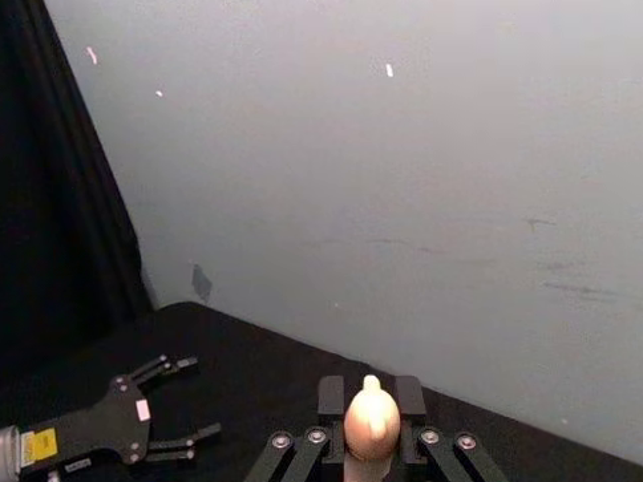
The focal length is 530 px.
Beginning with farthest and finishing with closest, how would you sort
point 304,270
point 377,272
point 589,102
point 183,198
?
1. point 183,198
2. point 304,270
3. point 377,272
4. point 589,102

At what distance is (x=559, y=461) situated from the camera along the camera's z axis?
465mm

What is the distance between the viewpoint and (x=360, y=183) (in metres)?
0.564

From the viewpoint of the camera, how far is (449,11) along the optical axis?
1.369ft

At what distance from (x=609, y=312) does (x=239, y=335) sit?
540 millimetres

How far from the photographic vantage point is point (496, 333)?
513 millimetres

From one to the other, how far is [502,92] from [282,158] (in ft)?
0.985

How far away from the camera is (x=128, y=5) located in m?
0.747

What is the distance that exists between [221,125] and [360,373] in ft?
1.221

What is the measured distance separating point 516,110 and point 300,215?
31.7cm

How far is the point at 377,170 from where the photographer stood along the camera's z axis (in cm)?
53.9

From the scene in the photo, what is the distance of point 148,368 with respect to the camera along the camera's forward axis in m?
0.486

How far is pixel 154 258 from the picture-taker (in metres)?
1.016

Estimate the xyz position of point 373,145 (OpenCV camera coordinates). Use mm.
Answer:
(54, -98, 530)

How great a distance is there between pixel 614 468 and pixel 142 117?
2.555ft

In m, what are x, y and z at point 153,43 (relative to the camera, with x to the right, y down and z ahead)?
(-0.238, -0.281, 0.741)

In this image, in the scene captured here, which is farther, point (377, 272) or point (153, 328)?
point (153, 328)

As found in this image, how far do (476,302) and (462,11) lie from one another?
27.0 cm

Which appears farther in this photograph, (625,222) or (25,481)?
(25,481)

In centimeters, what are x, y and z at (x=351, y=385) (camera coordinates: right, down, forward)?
(3.7, 17.5, 63.5)

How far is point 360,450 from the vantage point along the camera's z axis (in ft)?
0.471

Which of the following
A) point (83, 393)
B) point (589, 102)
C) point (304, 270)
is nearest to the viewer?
point (589, 102)
